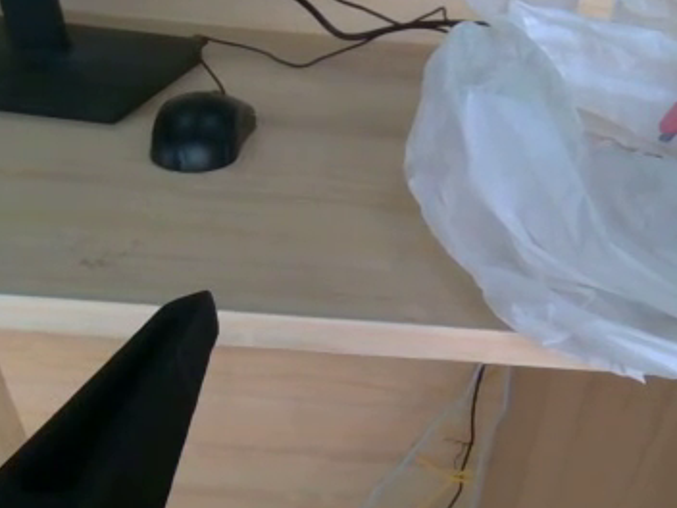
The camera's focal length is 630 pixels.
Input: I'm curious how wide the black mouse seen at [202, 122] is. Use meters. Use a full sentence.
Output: The black mouse seen at [202, 122] has a width of 0.057 meters.
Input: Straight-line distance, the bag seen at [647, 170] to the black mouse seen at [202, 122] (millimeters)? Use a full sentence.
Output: A string stretched from the bag seen at [647, 170] to the black mouse seen at [202, 122] would measure 265 millimeters.
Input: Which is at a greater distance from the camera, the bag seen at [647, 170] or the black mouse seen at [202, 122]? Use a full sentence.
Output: Comparing how far the bag seen at [647, 170] and the black mouse seen at [202, 122] are from the camera, the farther is the black mouse.
